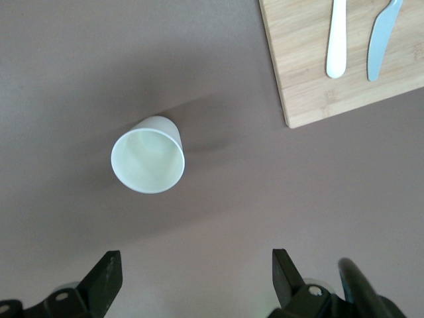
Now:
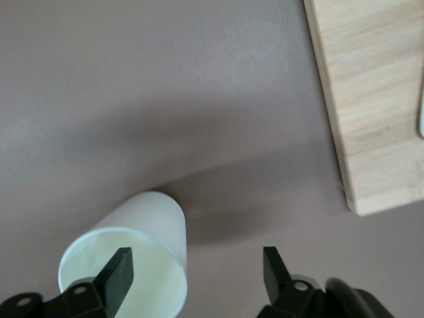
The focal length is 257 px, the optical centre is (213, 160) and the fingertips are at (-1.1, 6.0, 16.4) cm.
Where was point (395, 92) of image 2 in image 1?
[312, 46]
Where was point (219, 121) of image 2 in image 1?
[200, 65]
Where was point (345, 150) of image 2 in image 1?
[281, 84]
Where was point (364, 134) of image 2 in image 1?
[293, 74]
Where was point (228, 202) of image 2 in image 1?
[209, 123]
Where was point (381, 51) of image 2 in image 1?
[302, 18]
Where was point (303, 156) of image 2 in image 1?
[256, 89]
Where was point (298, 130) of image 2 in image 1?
[253, 71]
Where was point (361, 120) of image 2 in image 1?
[291, 65]
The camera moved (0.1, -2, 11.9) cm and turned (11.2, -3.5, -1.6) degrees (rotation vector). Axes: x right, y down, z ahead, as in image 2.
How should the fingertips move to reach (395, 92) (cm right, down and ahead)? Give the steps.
Match in image 1: (312, 46)
Lens distortion: small
Corrected for the turn = (312, 46) rotated by (-11.2, 3.5, 1.6) degrees = (326, 103)
Disparity in x = 326 − 395 = -69 px
Pixels from centre = 326 − 213 = 113 px
Depth = (focal length × move right − pixels from centre × move ahead) / disparity = (257 × 0.1 − 113 × 11.9) / (-69) = (25.7 − 1344.7) / (-69) = -1319 / (-69) = 19.1 cm
Right of the camera ≈ 13.8 cm
Down from the camera ≈ -5.1 cm
Offset = (right, down, depth) − fingertips = (13.8, -5.1, 19.1) − (-1.1, 6.0, 16.4) = (14.9, -11.1, 2.7) cm
Between the fingers? no
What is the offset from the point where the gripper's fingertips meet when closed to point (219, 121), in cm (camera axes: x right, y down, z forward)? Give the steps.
Match in image 1: (200, 65)
Lens distortion: small
Corrected for the turn = (200, 65) rotated by (-11.2, 3.5, 1.6) degrees = (218, 119)
Disparity in y = 119 − 121 = -2 px, too small to triangulate
Depth ≈ 20.8 cm
Right of the camera = (x − centre x) × depth / focal length = (219 − 213) × 20.8 / 257 = 0.5 cm
Down from the camera = (y − centre y) × depth / focal length = (121 − 160) × 20.8 / 257 = -3.2 cm
Offset = (right, down, depth) − fingertips = (0.5, -3.2, 20.8) − (-1.1, 6.0, 16.4) = (1.6, -9.2, 4.4) cm
Between the fingers? no
